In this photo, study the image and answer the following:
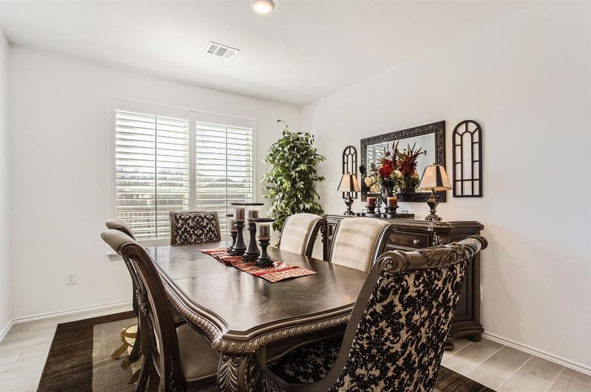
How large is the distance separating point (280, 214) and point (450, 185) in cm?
227

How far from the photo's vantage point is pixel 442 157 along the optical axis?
3023 mm

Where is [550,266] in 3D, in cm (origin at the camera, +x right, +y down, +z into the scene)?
(192, 53, 235)

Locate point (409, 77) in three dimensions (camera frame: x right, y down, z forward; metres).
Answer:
(1.24, -1.29, 3.39)

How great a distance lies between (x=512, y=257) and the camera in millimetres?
2566

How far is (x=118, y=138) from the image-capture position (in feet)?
11.8

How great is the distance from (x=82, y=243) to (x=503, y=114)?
4.30m

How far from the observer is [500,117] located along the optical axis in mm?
2641

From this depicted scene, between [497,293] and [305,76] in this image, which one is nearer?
[497,293]

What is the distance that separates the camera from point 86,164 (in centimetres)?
341

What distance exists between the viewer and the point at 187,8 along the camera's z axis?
7.99 ft

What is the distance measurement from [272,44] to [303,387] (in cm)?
287

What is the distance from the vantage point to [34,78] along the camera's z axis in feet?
10.3

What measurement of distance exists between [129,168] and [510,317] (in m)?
4.08

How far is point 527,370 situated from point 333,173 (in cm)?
294

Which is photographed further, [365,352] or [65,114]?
[65,114]

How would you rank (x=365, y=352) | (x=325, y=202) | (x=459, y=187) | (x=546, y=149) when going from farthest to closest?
(x=325, y=202), (x=459, y=187), (x=546, y=149), (x=365, y=352)

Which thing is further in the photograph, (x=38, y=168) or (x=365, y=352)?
(x=38, y=168)

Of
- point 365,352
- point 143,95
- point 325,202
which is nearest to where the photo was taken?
point 365,352

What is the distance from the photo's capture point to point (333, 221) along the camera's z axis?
3621 millimetres

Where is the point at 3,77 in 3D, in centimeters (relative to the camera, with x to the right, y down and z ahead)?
(-267, -108, 285)

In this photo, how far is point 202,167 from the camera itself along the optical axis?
4.14m

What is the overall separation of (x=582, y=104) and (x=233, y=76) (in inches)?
129
